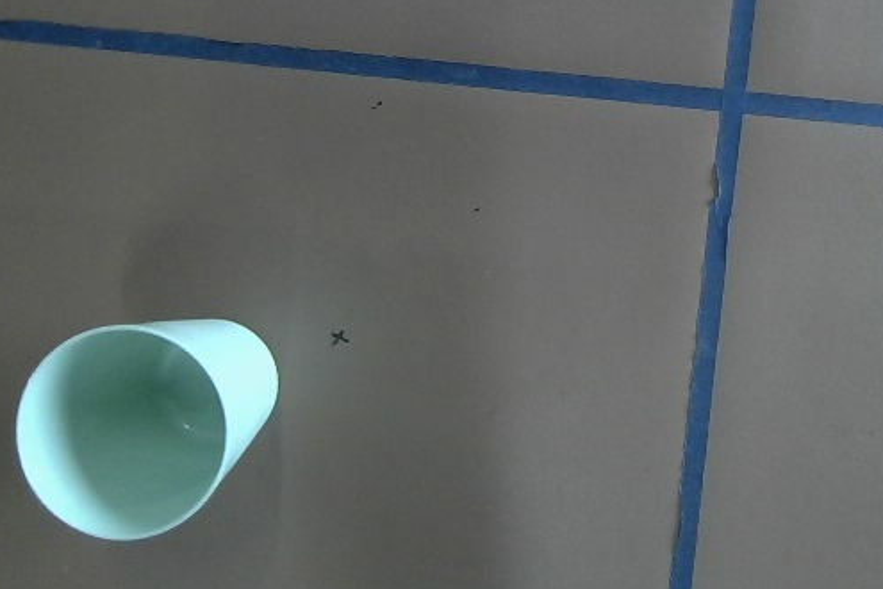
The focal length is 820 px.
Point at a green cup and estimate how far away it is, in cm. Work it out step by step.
Pixel: (138, 414)
Edges: (141, 325), (156, 533)
Apparent size = sqrt((156 - 141)^2 + (533 - 325)^2) = 209 px
Actual size ≈ 8.4 cm
Distance from the camera = focal length * actual size / apparent size = 820 * 8.4 / 209 = 33.0 cm
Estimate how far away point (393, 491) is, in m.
0.373
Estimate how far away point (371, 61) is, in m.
0.370
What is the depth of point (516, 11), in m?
0.369
